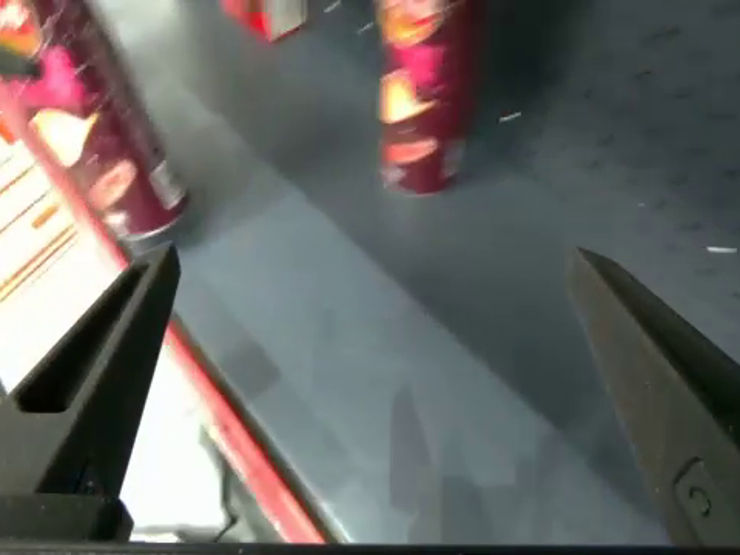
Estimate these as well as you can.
Now find how far the upright can at pixel [429, 93] is from the spot at pixel [264, 42]. Use centimetres. -> 27.7
how far away is the spot at pixel [258, 42] from the camera in this shot
Use centimetres. -> 52.3
For this image, determine the depth of the spot at pixel [654, 529]. Use centimetres. -> 29.4
Estimate the distance from the camera to the held can at pixel [104, 139]. Use centimetres. -> 30.4
